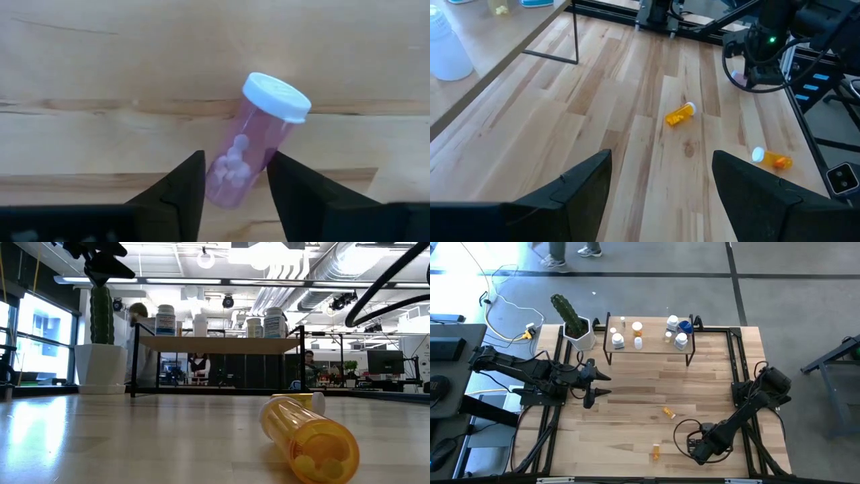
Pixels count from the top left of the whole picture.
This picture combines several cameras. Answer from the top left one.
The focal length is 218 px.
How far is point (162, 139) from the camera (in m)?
0.113
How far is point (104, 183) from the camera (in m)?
0.125
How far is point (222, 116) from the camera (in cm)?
10.8
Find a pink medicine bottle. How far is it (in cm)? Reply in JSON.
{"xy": [250, 145], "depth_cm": 9.7}
